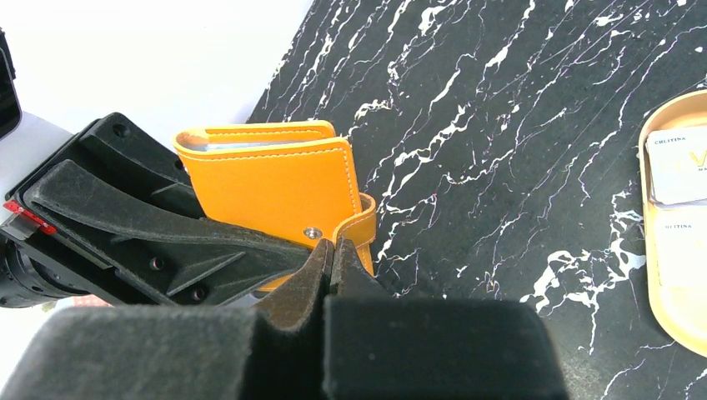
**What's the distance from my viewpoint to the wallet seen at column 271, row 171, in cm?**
Around 14.9 cm.

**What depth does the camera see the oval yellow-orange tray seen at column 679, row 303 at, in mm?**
Around 275 mm.

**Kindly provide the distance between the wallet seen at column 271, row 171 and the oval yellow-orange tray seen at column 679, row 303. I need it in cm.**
Around 32.4 cm.

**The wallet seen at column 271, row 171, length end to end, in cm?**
Around 9.4 cm.

